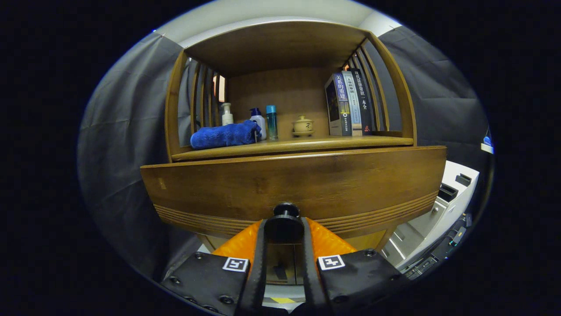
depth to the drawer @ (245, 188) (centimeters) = 16.6
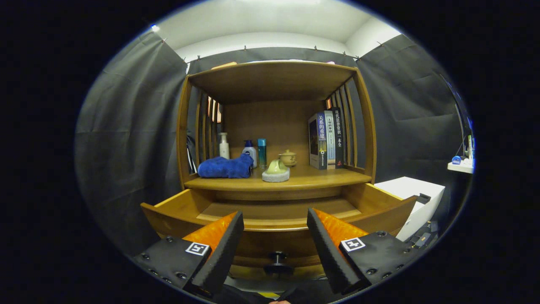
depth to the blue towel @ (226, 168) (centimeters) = 39.4
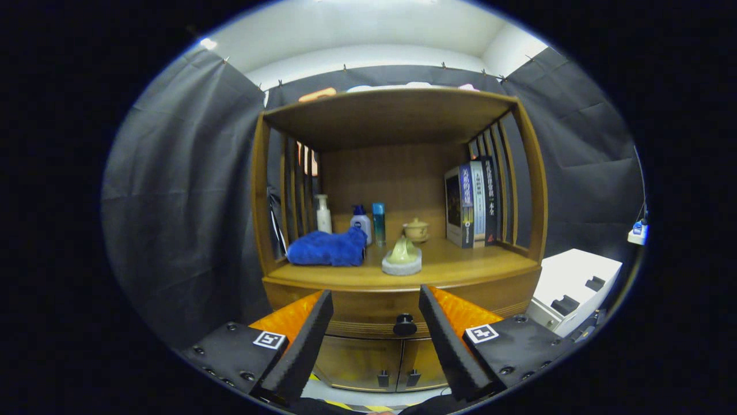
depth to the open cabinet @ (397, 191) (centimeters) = 61.9
